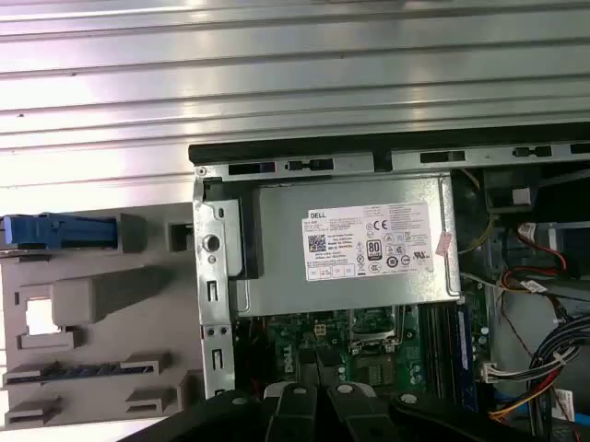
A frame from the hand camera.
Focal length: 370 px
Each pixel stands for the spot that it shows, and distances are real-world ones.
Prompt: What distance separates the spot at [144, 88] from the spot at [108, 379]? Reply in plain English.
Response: A string stretched from the spot at [144, 88] to the spot at [108, 379] would measure 30.0 cm.

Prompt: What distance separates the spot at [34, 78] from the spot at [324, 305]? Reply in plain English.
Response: A string stretched from the spot at [34, 78] to the spot at [324, 305] would measure 39.0 cm.

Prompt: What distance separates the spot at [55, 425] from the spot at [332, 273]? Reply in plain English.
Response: A string stretched from the spot at [55, 425] to the spot at [332, 273] would measure 34.7 cm.

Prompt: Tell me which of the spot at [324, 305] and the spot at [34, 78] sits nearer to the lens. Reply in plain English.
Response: Between the spot at [324, 305] and the spot at [34, 78], the lens is nearest to the spot at [324, 305].

